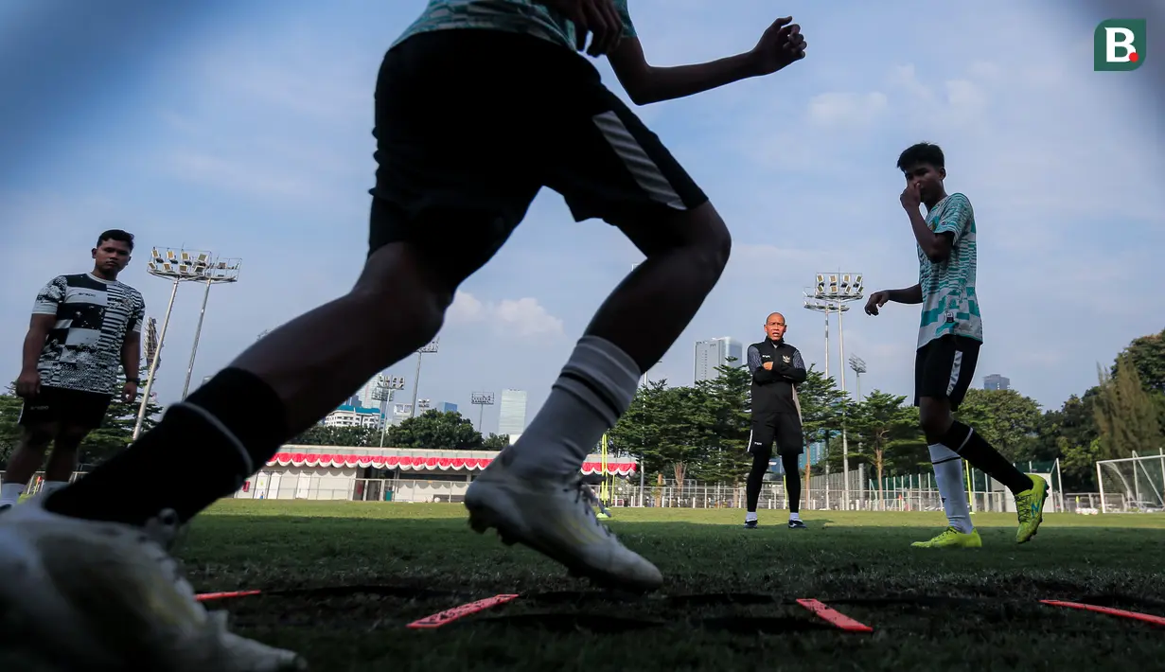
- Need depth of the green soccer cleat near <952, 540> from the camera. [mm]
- About 3030 mm.
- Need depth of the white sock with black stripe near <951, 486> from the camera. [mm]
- About 3393 mm.
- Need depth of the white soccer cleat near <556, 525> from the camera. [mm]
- About 1128 mm.
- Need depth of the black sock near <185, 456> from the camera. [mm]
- About 856 mm.
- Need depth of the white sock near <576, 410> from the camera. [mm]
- About 1186 mm.
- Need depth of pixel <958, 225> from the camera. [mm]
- About 3175 mm.
